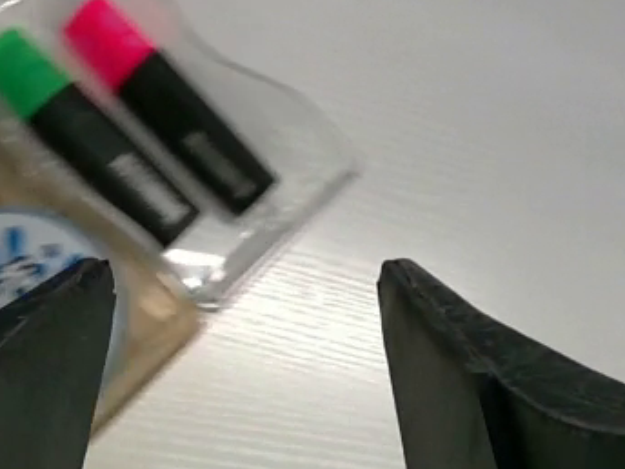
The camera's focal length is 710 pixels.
(1) What's nearer the camera in this picture, pixel (616, 235) or pixel (324, 453)?
Solution: pixel (324, 453)
(2) Depth reading at pixel (558, 311)?
Solution: about 34.9 cm
(3) How far off is pixel (549, 342) from whoever took this picture?
Solution: about 34.1 cm
(4) In this picture, how far from the camera is pixel (211, 326)?
Solution: about 28.1 cm
(5) Is it pixel (420, 86) or pixel (455, 459) that's closer to the camera?
Solution: pixel (455, 459)
